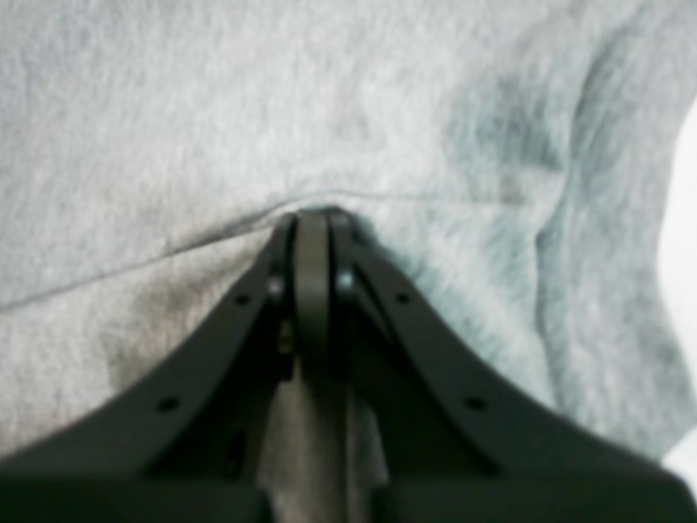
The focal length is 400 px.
Query: I want to know how far the point at (184, 381) is from the camera. Report lengths in cm. Reply in plain English.
Result: Roughly 6.2 cm from the viewpoint.
Query: I want to know how far the point at (304, 325) is from the camera. Report lengths in cm. Reply in plain English.
Result: Roughly 9.1 cm from the viewpoint.
Query: I want to know how far the point at (443, 336) is from the camera. Report lengths in cm. Reply in plain English.
Result: Roughly 7.4 cm from the viewpoint.
Query: I want to know how far the point at (125, 151) is from the camera. Report lengths in cm. Reply in plain English.
Result: Roughly 13.5 cm from the viewpoint.
Query: I want to know how far the point at (447, 375) is from the camera. Report lengths in cm. Reply in plain English.
Result: Roughly 6.6 cm from the viewpoint.
Query: I want to know how far the point at (486, 392) is from the camera. Report lengths in cm. Reply in plain English.
Result: Roughly 6.2 cm from the viewpoint.
Query: If I'm looking through this camera, how far away is the point at (343, 242) (cm)? Reply in plain English.
Result: Its depth is about 10.0 cm.
Query: In the actual world, the point at (447, 375) is how far from the point at (125, 151) (cm)? Reply in plain English.
Result: Approximately 13.0 cm.
